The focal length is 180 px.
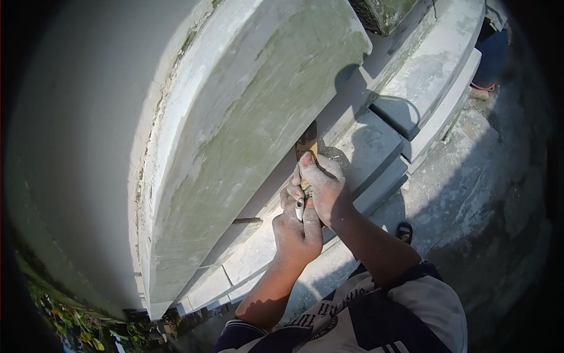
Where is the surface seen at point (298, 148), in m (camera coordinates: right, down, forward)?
(0.022, -0.038, 0.235)

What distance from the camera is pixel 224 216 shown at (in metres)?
0.15

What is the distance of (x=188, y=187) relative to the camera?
10.0cm

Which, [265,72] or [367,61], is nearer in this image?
[265,72]

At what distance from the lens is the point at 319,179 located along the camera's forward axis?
0.726ft

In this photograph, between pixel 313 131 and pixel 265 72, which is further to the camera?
pixel 313 131

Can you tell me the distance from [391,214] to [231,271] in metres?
1.09

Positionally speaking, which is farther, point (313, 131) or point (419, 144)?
point (419, 144)

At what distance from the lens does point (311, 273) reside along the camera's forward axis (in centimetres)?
142.8

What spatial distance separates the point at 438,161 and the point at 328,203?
3.970 feet

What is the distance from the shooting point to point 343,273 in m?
1.25

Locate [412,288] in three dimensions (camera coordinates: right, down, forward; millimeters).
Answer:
(205, 174, 188)

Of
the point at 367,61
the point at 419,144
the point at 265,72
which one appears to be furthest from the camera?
the point at 419,144

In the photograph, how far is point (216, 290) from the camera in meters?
0.54

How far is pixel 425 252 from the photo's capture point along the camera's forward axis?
86.8 centimetres

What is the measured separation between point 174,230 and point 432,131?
2.069ft

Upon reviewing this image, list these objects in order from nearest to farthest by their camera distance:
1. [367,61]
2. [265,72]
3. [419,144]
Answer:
1. [265,72]
2. [367,61]
3. [419,144]

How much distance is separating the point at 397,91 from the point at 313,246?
291 mm

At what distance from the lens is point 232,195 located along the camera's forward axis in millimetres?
132

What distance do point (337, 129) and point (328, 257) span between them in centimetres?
132.2

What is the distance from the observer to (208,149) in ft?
0.29

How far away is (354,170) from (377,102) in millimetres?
131

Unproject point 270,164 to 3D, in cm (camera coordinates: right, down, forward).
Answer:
(-0.8, -0.9, 12.7)
